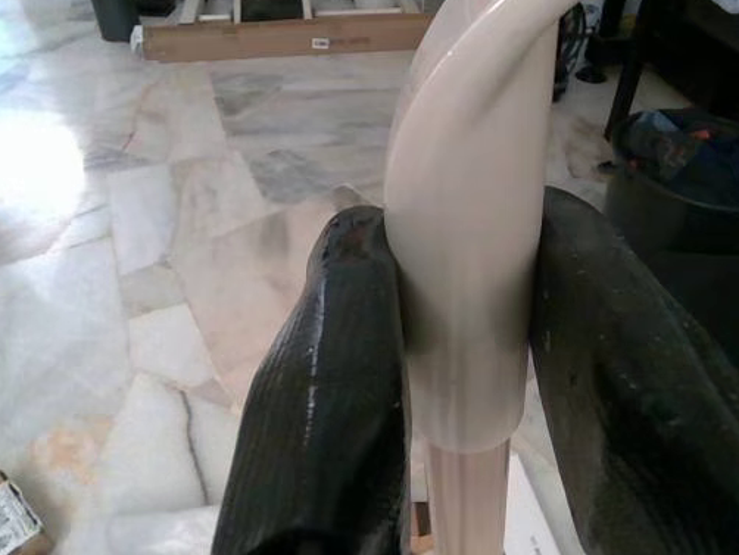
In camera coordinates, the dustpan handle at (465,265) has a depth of 75 millimetres.
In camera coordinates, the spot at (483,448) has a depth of 110 millimetres.
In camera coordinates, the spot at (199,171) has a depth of 1325 millimetres.
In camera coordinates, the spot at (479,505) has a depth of 128 millimetres.
